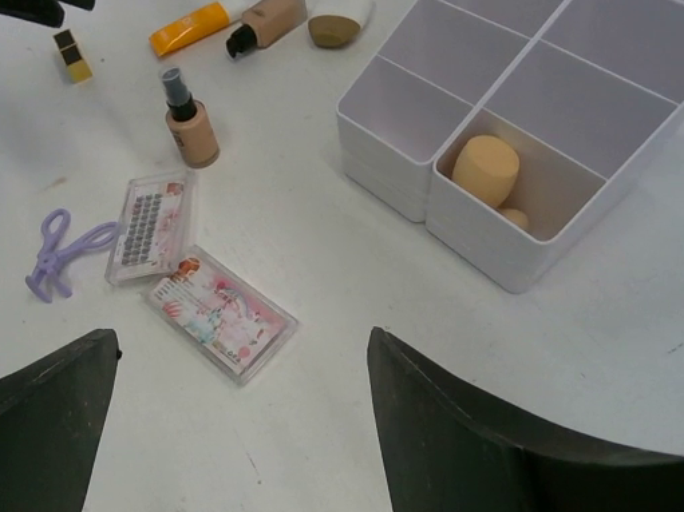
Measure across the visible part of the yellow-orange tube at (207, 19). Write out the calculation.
Actual span: about 11.5 cm
Endpoints: (152, 47), (242, 3)
Span in pixels = sqrt((242 - 152)^2 + (47 - 3)^2) = 100 px
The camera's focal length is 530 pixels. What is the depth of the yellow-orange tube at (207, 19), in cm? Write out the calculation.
Distance from the camera = focal length * actual span / span in pixels = 530 * 11.5 / 100 = 61.0 cm
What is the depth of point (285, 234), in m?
0.440
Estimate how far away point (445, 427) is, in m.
0.089
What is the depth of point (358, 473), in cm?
33.5
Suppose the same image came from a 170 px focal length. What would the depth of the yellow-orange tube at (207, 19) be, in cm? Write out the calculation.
Distance from the camera = focal length * actual span / span in pixels = 170 * 11.5 / 100 = 19.6 cm
